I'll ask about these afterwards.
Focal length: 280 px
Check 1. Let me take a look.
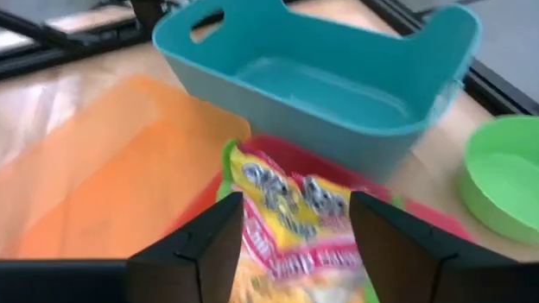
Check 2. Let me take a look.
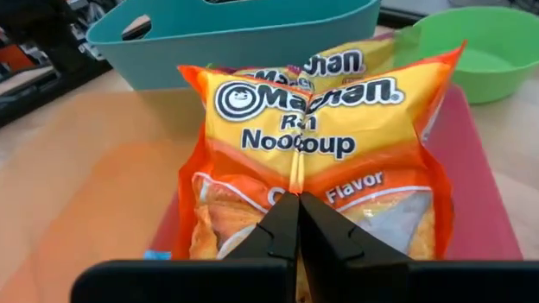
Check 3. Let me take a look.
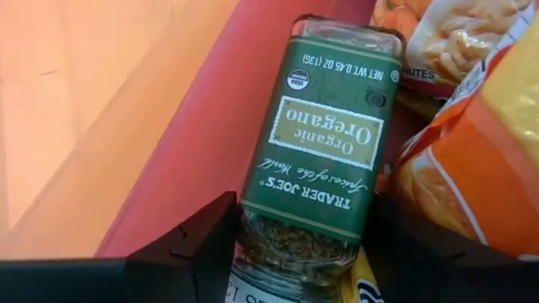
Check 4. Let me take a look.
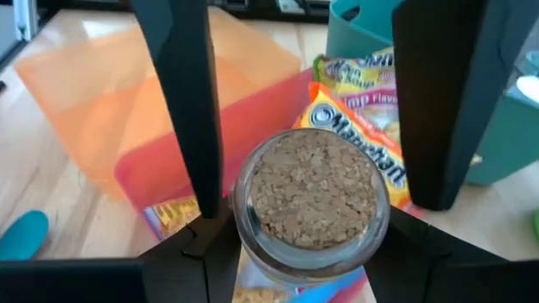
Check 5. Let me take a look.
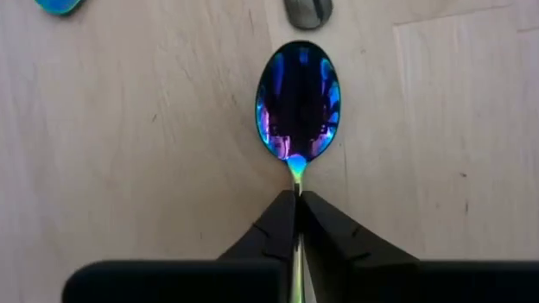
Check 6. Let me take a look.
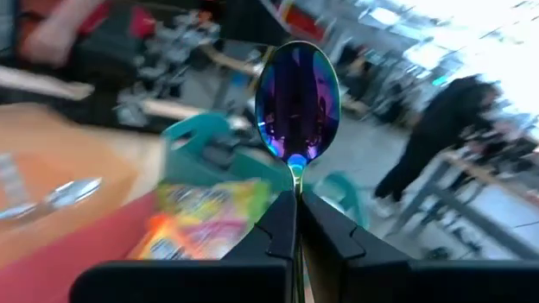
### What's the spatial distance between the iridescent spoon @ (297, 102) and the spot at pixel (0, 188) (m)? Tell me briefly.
0.380 m or so.

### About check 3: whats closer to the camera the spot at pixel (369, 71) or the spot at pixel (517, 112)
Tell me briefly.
The spot at pixel (517, 112), by the look of it.

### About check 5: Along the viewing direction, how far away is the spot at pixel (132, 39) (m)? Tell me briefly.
Looks like 0.083 m.

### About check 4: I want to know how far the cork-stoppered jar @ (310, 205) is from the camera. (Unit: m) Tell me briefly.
0.062 m, roughly.

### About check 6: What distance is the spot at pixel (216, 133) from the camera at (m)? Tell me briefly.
About 0.424 m from the camera.

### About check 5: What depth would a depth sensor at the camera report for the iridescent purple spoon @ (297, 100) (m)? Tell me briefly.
I'd estimate 0.083 m.

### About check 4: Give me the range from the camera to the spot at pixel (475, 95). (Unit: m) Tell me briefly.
Roughly 0.064 m from the viewpoint.

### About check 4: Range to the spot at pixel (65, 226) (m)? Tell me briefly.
It's 0.243 m away.

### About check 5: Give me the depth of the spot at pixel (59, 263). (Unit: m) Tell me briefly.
Around 0.087 m.

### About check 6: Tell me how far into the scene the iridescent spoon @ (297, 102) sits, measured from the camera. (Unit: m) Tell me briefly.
The depth is 0.112 m.

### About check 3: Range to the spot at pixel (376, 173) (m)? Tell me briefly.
Its depth is about 0.087 m.

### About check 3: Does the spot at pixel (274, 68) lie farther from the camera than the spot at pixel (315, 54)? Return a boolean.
True

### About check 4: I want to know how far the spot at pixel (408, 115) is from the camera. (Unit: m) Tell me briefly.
It's roughly 0.084 m from the lens.

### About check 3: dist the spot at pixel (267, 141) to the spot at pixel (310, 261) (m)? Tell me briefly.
I'd say 0.039 m.

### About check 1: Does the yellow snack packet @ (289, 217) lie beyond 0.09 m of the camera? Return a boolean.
True

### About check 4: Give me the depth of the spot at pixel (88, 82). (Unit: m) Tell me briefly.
About 0.341 m.

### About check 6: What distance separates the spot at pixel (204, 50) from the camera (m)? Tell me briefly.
I'd estimate 2.059 m.

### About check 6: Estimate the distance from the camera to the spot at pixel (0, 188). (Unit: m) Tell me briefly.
0.313 m from the camera.

